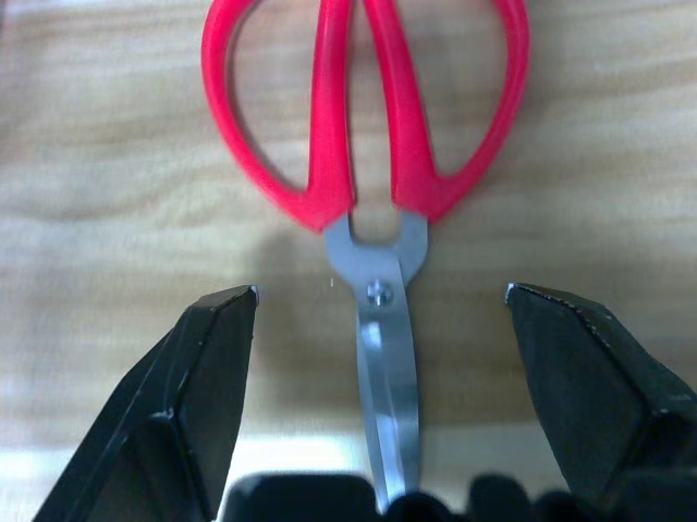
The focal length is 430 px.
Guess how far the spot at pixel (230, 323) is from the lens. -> about 84mm
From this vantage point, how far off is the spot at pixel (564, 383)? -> about 80mm
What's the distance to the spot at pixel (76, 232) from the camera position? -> about 124mm
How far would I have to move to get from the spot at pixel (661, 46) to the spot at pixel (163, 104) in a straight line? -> about 144mm
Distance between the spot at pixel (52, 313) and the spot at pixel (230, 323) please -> about 70mm
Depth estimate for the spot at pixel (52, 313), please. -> about 120mm
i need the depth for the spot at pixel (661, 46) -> about 118mm
